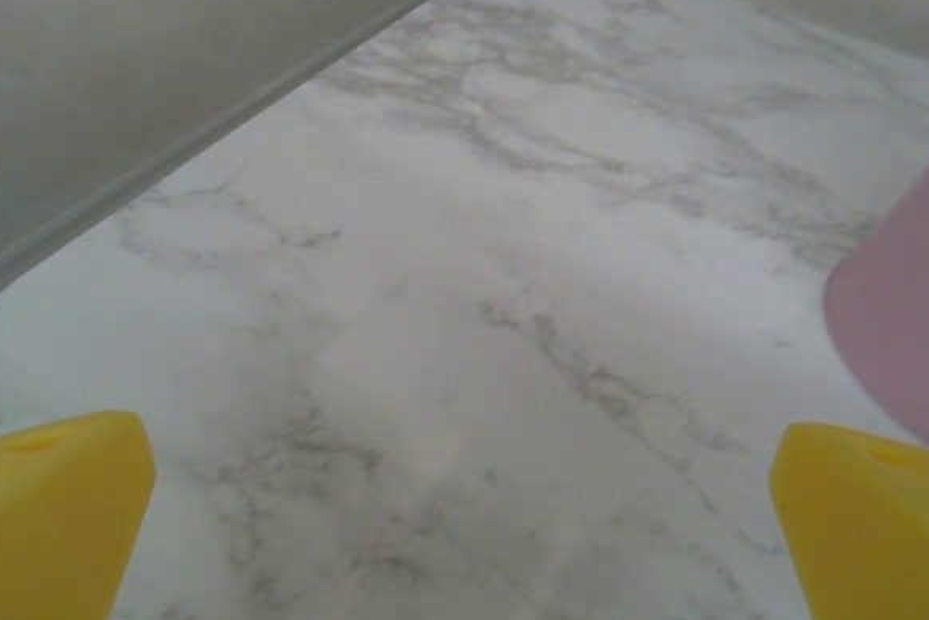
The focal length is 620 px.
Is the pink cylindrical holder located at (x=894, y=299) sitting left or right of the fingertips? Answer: Right, I think.
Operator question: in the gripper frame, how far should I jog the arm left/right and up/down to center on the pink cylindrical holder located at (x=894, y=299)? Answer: It's 0.142 meters to the right and 0.040 meters down in the gripper's frame.
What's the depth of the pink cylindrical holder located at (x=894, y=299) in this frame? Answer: Maybe 0.204 meters.
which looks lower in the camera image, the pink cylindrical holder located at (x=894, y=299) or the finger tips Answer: The finger tips are lower in the camera image.
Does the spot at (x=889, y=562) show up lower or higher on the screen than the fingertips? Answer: The spot at (x=889, y=562) is lower in the camera image.
